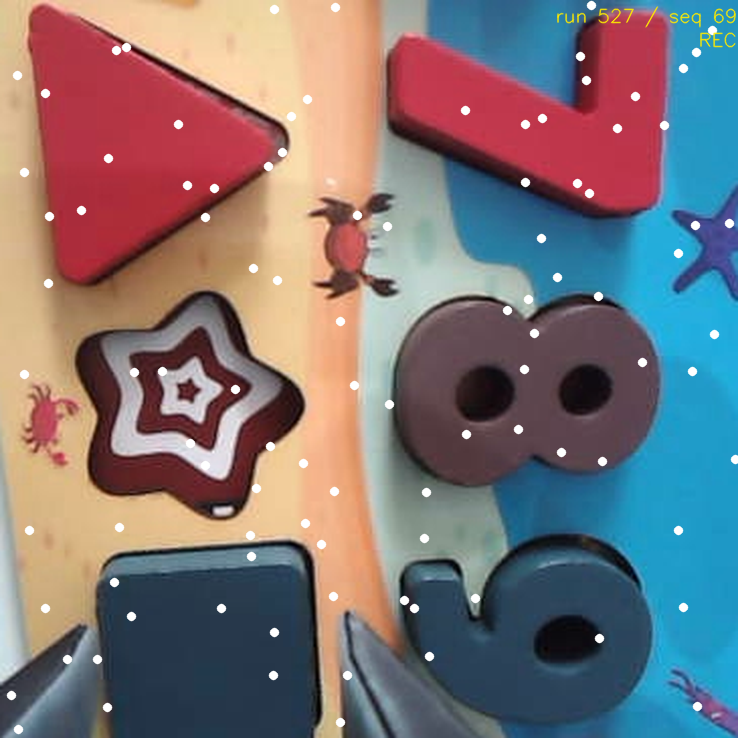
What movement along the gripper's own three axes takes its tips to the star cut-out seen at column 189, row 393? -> 0.005m left, 0.032m up and 0.023m forward from the fingertips.
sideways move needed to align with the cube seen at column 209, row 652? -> It comes to 0.001m left.
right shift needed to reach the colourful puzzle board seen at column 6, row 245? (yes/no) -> No
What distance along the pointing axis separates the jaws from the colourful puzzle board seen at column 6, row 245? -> 0.023m in the pointing direction.
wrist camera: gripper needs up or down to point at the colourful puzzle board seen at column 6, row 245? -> That's a move up.
